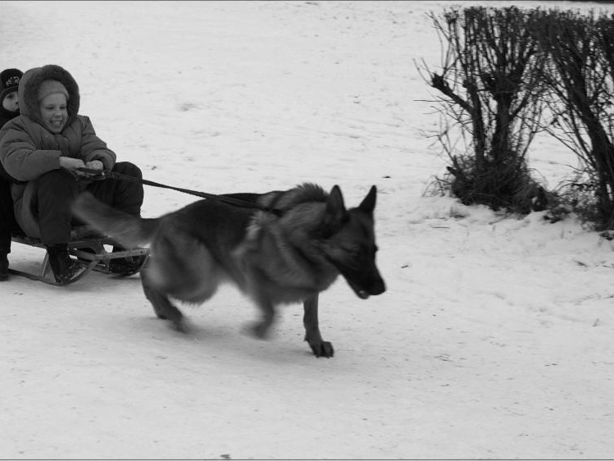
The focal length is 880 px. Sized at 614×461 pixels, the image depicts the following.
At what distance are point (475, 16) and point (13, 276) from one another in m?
5.10

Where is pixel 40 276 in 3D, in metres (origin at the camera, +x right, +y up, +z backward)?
(-1.98, -0.34, -6.50)

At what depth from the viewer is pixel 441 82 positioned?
893cm

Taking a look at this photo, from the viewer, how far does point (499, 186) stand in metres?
8.81

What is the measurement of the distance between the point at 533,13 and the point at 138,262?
4.53 meters

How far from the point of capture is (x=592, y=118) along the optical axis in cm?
786

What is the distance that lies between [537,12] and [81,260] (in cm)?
489

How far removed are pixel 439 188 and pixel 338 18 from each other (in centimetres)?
1111

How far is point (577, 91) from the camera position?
784cm

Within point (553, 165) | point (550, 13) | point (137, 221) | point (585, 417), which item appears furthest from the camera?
point (553, 165)

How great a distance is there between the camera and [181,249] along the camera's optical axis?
5.45 m

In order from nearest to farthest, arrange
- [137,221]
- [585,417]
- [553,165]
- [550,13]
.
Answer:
[585,417] → [137,221] → [550,13] → [553,165]

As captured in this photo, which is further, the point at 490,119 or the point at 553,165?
the point at 553,165

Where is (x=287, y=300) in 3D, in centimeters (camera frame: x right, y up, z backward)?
(-12, -41, -519)

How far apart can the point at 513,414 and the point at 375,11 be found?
56.8ft

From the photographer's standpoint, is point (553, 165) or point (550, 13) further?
point (553, 165)

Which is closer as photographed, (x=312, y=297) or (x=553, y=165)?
(x=312, y=297)

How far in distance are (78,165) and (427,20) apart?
14971mm

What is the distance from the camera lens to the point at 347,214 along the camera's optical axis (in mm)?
4960

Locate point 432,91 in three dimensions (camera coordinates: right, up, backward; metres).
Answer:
(2.06, 2.28, -14.48)

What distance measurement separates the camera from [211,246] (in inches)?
215

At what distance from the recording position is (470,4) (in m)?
22.2

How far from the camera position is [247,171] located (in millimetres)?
10346
